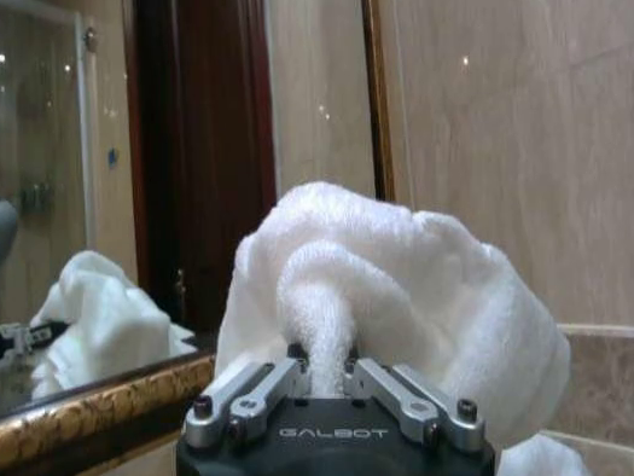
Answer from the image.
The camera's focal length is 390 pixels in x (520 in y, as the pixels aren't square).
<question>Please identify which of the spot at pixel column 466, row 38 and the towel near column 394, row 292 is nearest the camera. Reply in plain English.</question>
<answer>From the camera's viewpoint, the closer of the spot at pixel column 466, row 38 and the towel near column 394, row 292 is the towel near column 394, row 292.</answer>
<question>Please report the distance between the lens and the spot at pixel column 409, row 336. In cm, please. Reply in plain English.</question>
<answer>Along the camera's viewing axis, the spot at pixel column 409, row 336 is 20 centimetres out.</answer>
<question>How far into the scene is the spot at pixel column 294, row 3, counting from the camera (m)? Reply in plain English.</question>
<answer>The spot at pixel column 294, row 3 lies at roughly 0.99 metres from the camera.</answer>
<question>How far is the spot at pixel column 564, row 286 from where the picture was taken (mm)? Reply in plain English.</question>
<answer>From the lens, the spot at pixel column 564, row 286 is about 607 millimetres away.</answer>
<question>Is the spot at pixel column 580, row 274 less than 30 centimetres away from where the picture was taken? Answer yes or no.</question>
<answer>No.</answer>
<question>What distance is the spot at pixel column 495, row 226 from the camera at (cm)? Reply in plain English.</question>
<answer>Looking through the camera, the spot at pixel column 495, row 226 is about 67 centimetres away.</answer>
